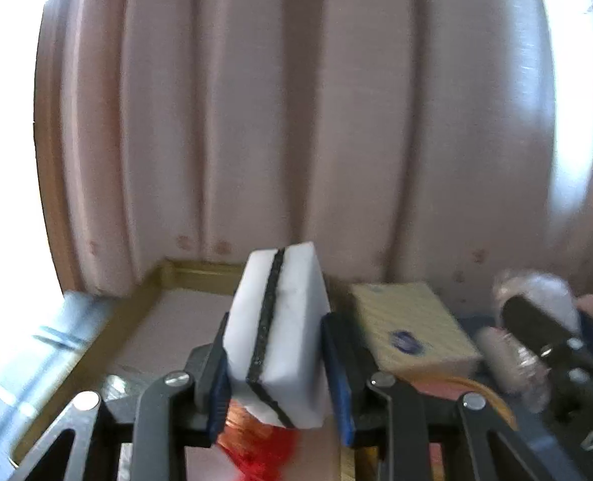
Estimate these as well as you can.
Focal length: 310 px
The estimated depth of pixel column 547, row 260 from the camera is 33.0 cm.
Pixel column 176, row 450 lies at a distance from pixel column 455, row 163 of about 30.9 cm.
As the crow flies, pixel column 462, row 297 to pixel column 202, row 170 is 34.0 cm.
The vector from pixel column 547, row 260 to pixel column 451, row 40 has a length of 32.2 cm.
